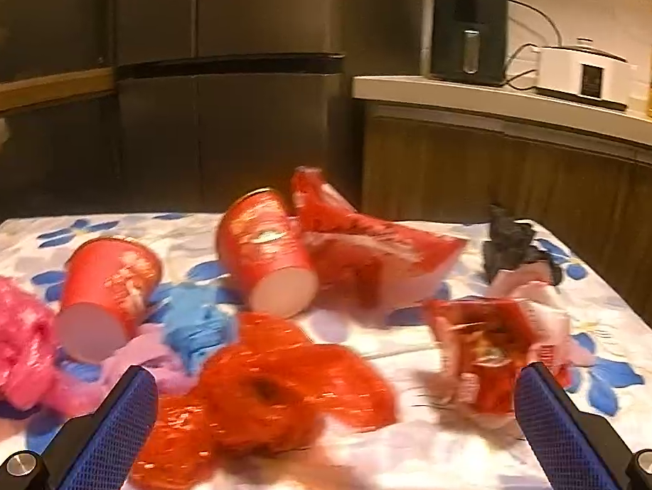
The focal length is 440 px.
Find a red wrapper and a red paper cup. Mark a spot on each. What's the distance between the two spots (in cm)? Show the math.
Red wrapper: at (375, 266), depth ~ 33.7 cm
Red paper cup: at (110, 275), depth ~ 26.6 cm
Offset in the image plane ~ 18.1 cm
Depth offset = 33.7 - 26.6 = 7.1 cm
Total distance = sqrt(offset in the image plane**2 + depth offset**2) = sqrt(18.1**2 + 7.1**2) = 19.4 cm
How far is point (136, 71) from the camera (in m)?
1.08
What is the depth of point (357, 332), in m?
0.31
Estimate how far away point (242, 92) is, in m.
0.94
